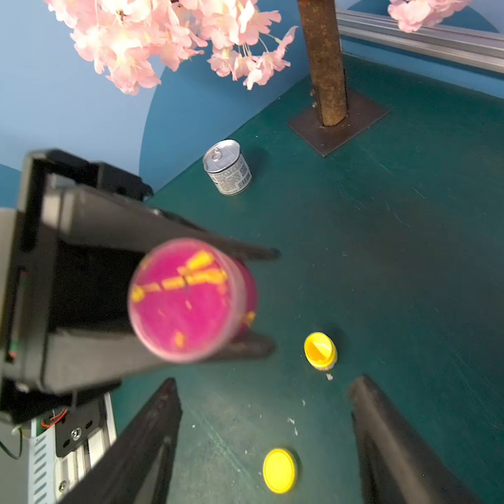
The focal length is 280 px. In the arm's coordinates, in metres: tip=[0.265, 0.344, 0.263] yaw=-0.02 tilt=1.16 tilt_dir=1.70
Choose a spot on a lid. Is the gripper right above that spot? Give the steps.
Lid: pixel (278, 464)
Where the gripper would land: (342, 450)
Gap right in the picture ≈ -0.064 m
Gap up in the picture ≈ -0.010 m
Picture right, in the arm's axes = (cos(yaw), sin(yaw)) = (cos(-0.02), sin(-0.02)) = (1.000, -0.020)
Picture up, in the arm's axes = (-sin(yaw), cos(yaw)) = (0.020, 1.000)
Move = gap right × picture right + gap up × picture up = -0.064 × (1.000, -0.020) + (-0.010) × (0.020, 1.000) = (-0.064, -0.009) m
Target = tip + move = (0.265, 0.344) + (-0.064, -0.009) = (0.201, 0.335) m
Distance to move = √((-0.064)² + (-0.009)²) = 0.065 m
Lined up (within 0.02 m)? 0.065 ≥ 0.02, so no
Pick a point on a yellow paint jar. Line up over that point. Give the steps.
Yellow paint jar: pixel (320, 347)
Where the gripper would land: (342, 450)
Gap right in the picture ≈ -0.006 m
Gap up in the picture ≈ 0.086 m
Picture right, in the arm's axes = (cos(yaw), sin(yaw)) = (cos(-0.02), sin(-0.02)) = (1.000, -0.020)
Picture up, in the arm's axes = (-sin(yaw), cos(yaw)) = (0.020, 1.000)
Move = gap right × picture right + gap up × picture up = -0.006 × (1.000, -0.020) + 0.086 × (0.020, 1.000) = (-0.004, 0.086) m
Target = tip + move = (0.265, 0.344) + (-0.004, 0.086) = (0.261, 0.430) m
Distance to move = √((-0.004)² + 0.086²) = 0.086 m
Lined up before the move (within 0.02 m)? 0.086 ≥ 0.02, so no
